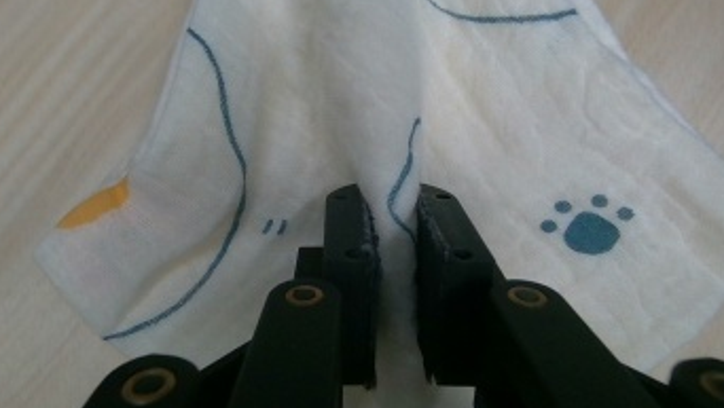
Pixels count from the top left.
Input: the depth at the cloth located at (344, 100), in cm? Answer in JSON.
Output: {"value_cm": 8.5}
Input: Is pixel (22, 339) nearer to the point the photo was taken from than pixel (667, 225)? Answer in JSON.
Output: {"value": false}
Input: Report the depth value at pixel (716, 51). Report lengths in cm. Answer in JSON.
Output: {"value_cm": 12.2}
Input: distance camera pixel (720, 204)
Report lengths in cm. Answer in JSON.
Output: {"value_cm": 9.0}
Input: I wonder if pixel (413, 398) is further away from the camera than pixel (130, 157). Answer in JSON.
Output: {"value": false}
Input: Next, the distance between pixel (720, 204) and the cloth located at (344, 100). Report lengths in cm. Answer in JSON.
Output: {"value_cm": 7.5}
